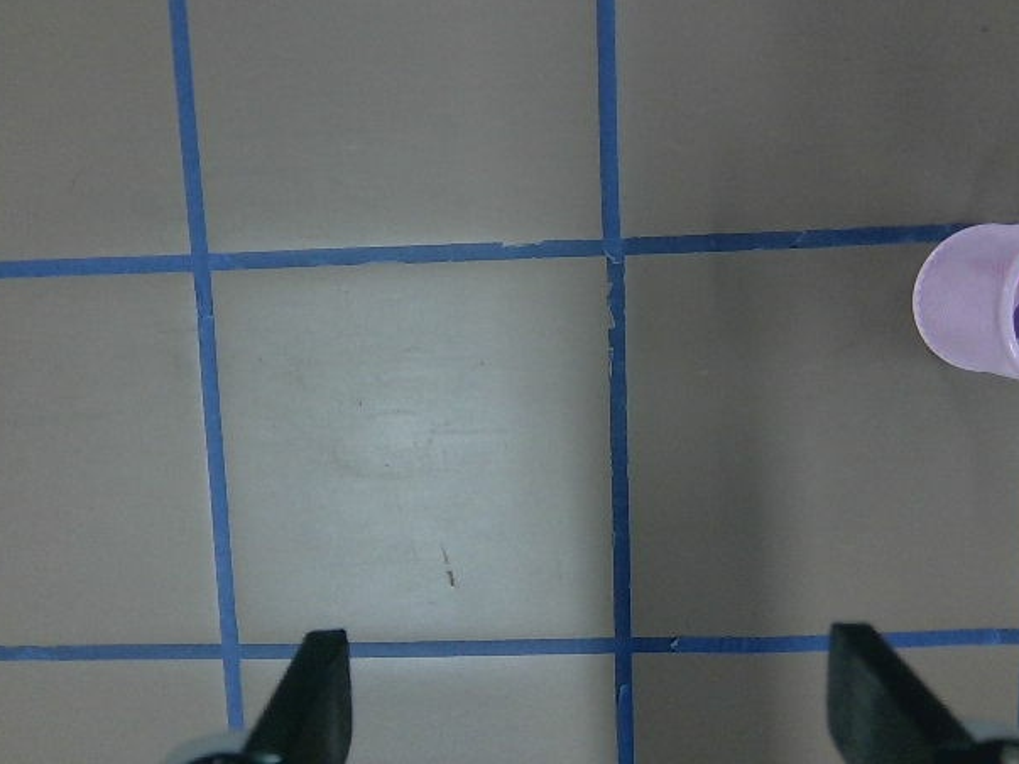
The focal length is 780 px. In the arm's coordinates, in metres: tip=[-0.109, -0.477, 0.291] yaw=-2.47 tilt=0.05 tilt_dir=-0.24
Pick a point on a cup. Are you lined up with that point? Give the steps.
Cup: at (992, 315)
Spot straight below the gripper: (565, 421)
Offset right in the image ≈ 0.196 m
Offset up in the image ≈ 0.059 m
Image right, in the arm's axes = (cos(yaw), sin(yaw)) = (cos(-2.47), sin(-2.47)) = (-0.783, -0.622)
Image up, in the arm's axes = (-sin(yaw), cos(yaw)) = (0.622, -0.783)
Move = offset right × image right + offset up × image up = 0.196 × (-0.783, -0.622) + 0.059 × (0.622, -0.783) = (-0.117, -0.168) m
New position = tip + move = (-0.109, -0.477) + (-0.117, -0.168) = (-0.226, -0.645) m
Length of the move = √((-0.117)² + (-0.168)²) = 0.205 m
Lined up (within 0.02 m)? 0.205 ≥ 0.02, so no
